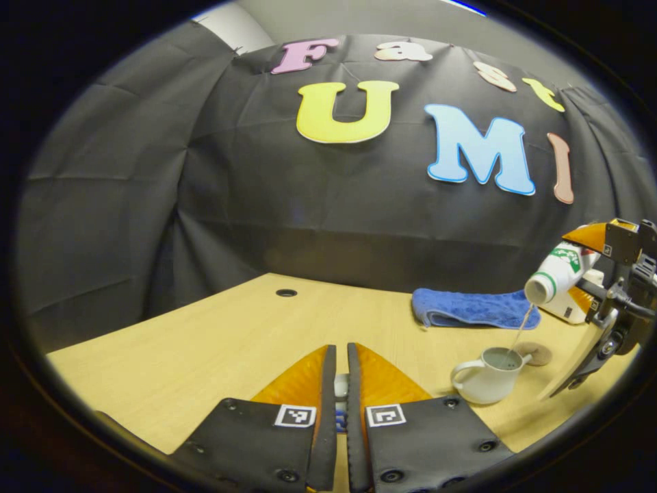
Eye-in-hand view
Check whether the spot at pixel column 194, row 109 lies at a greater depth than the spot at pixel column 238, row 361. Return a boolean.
True

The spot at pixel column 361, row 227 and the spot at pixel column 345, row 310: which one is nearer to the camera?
The spot at pixel column 345, row 310.

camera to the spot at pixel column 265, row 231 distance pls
~742 millimetres.

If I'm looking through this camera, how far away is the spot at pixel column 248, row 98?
~649 millimetres.

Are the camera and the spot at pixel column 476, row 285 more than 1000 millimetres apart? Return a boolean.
False

